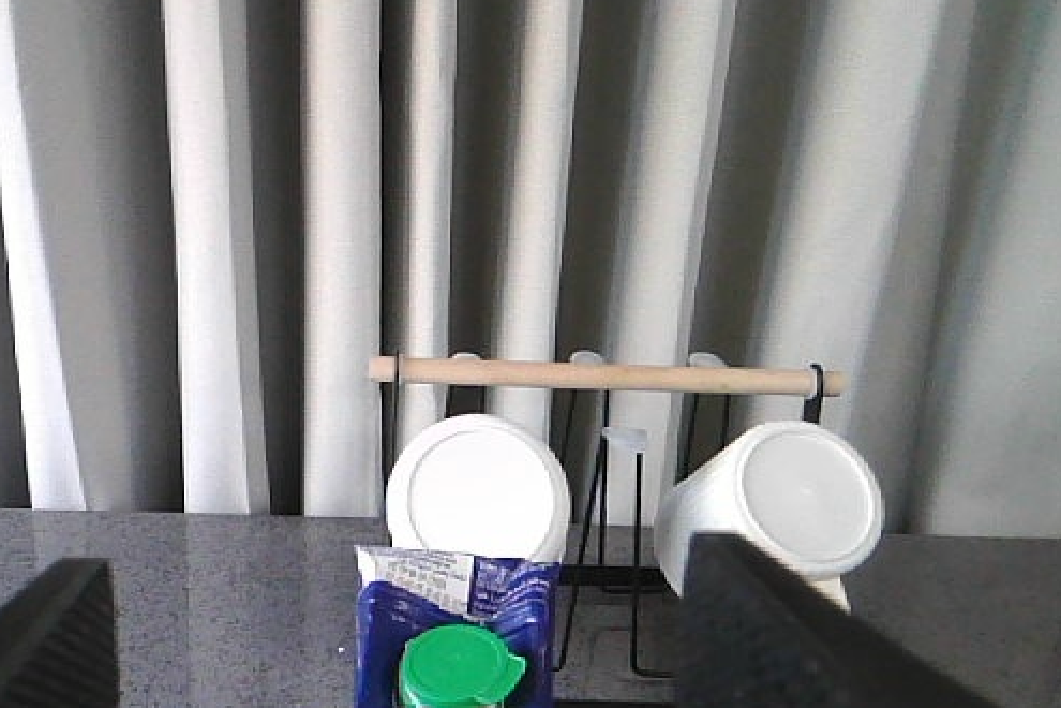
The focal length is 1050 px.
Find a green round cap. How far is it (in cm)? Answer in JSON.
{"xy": [457, 670], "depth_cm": 28.7}
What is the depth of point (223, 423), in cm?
69.2
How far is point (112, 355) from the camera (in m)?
0.69
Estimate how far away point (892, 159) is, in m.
0.64
